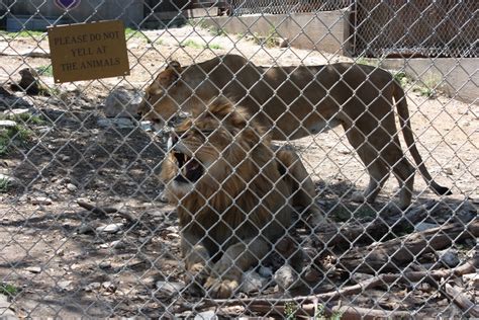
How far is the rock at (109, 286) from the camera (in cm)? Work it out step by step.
Endpoints: (101, 286), (116, 286)
Physical span ~ 7.7 cm
Apparent span = 116 - 101 = 15 px
Focal length ~ 1490 px
Depth = focal length * physical span / apparent span = 1490 * 7.7 / 15 = 764.9 cm
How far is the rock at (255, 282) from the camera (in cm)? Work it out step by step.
Endpoints: (241, 282), (268, 282)
Physical span ~ 13.8 cm
Apparent span = 268 - 241 = 27 px
Depth = focal length * physical span / apparent span = 1490 * 13.8 / 27 = 761.6 cm
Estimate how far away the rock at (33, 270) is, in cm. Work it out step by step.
Endpoints: (25, 269), (41, 270)
Physical span ~ 8.6 cm
Apparent span = sqrt((41 - 25)**2 + (270 - 269)**2) = 16 px
Depth = focal length * physical span / apparent span = 1490 * 8.6 / 16 = 800.9 cm
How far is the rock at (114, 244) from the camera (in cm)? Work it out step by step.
Endpoints: (99, 246), (125, 243)
Physical span ~ 15.4 cm
Apparent span = sqrt((125 - 99)**2 + (246 - 243)**2) = 26 px
Depth = focal length * physical span / apparent span = 1490 * 15.4 / 26 = 882.5 cm
